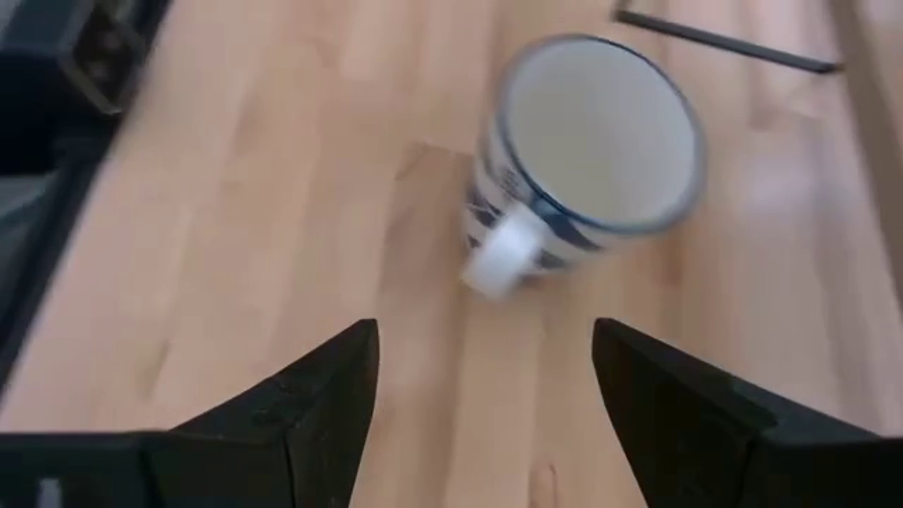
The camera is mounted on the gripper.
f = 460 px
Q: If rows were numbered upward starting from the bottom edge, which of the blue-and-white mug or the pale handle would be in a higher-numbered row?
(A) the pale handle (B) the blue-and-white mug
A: (B)
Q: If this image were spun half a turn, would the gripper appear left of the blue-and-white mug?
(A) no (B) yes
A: (A)
